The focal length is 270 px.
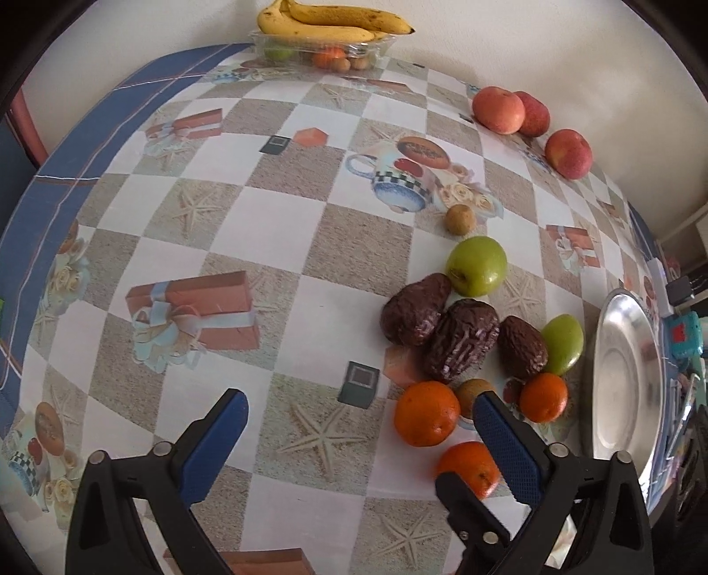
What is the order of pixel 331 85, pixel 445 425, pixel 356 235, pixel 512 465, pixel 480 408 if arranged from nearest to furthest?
pixel 512 465, pixel 480 408, pixel 445 425, pixel 356 235, pixel 331 85

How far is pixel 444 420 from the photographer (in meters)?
0.122

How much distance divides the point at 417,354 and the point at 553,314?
0.459ft

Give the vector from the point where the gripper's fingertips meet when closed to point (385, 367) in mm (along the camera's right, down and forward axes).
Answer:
(16, -2, 23)

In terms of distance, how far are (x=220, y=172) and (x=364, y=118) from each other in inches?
5.74

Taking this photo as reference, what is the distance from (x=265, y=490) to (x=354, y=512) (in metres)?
0.052

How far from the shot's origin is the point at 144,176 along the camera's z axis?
0.529ft

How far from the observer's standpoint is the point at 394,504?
12.9cm

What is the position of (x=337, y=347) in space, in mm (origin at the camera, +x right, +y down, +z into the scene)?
(-11, 21, 152)

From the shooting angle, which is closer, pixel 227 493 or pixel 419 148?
pixel 227 493

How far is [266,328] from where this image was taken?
147 millimetres

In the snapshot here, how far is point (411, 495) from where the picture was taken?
0.132m

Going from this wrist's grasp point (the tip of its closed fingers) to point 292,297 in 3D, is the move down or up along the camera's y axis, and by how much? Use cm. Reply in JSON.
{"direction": "up", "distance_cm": 4.3}

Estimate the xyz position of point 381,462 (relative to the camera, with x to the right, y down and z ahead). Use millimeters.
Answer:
(13, 85, 136)

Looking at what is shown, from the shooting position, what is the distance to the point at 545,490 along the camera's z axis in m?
0.048

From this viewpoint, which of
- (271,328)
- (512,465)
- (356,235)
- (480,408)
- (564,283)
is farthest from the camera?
(564,283)

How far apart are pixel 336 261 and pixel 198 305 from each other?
0.296ft

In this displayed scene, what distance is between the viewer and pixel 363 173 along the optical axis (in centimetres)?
19.4

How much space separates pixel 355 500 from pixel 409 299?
0.117 meters

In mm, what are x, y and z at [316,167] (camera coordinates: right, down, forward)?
(-32, -111, 188)

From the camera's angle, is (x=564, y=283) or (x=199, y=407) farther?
(x=564, y=283)

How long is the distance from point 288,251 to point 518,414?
19.3cm

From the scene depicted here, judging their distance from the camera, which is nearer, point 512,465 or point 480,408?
point 512,465

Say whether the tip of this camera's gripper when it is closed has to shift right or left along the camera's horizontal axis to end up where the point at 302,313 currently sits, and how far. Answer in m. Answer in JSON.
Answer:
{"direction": "left", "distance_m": 0.032}

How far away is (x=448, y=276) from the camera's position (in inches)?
6.41

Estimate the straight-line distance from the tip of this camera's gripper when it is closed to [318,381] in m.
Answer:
0.026

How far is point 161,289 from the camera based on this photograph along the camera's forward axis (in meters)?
0.141
